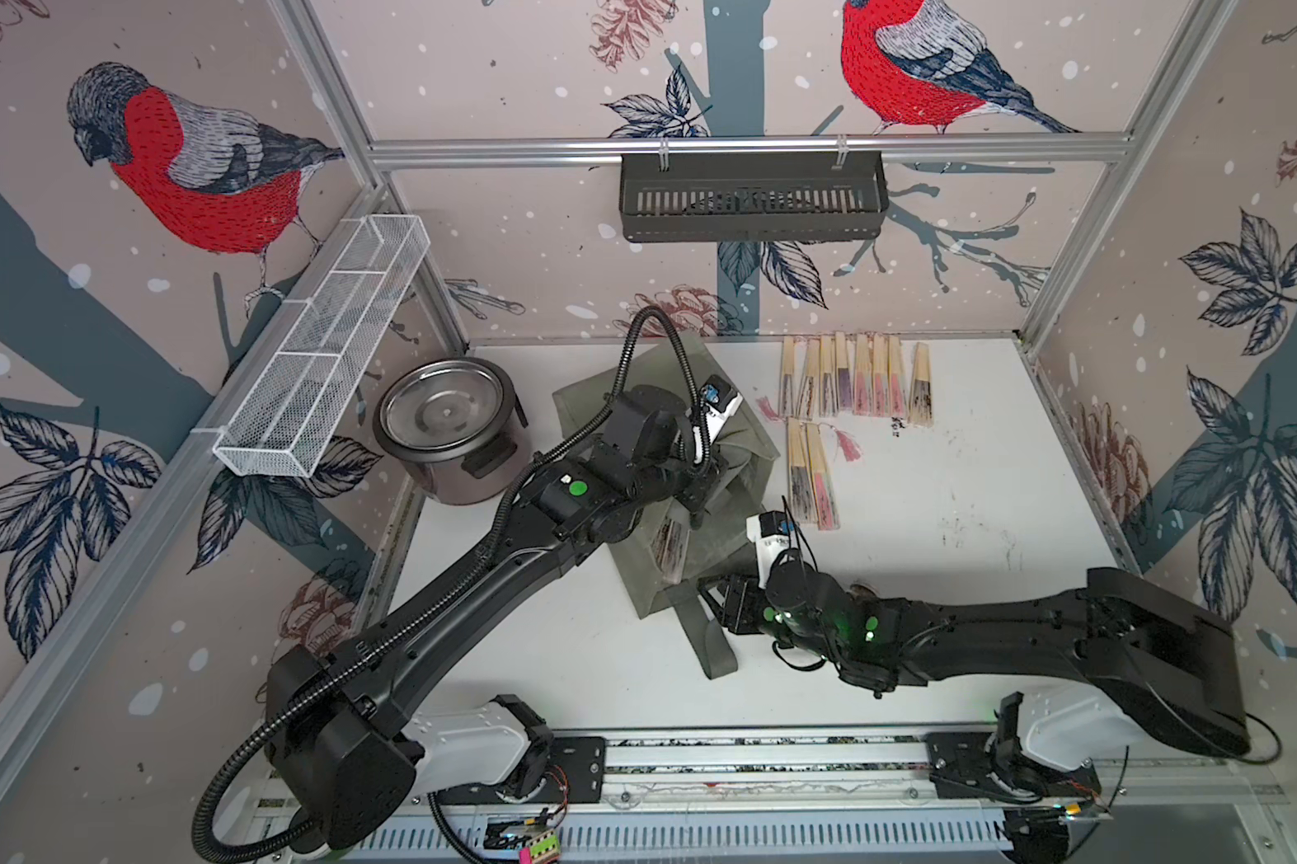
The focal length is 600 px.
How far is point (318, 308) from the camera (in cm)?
79.3
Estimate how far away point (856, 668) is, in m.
0.611
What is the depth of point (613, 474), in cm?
56.1
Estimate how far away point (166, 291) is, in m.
0.628
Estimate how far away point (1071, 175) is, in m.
0.989
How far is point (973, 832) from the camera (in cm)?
70.9
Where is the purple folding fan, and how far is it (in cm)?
(842, 360), 118.8 cm
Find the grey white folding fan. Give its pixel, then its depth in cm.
(922, 384), 114.8 cm
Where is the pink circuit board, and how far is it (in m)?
(548, 842), 0.679 m
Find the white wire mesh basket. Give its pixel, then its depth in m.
(283, 421), 0.715 m
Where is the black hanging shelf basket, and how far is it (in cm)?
(663, 196), 95.6 cm
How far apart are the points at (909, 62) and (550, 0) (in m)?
0.514
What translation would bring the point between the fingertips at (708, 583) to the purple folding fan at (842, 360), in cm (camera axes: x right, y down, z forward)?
26.2, -31.6, 38.8
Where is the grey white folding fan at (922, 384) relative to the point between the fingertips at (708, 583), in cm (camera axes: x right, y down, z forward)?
40.6, -26.8, 34.8
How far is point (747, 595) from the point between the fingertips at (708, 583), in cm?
11.0
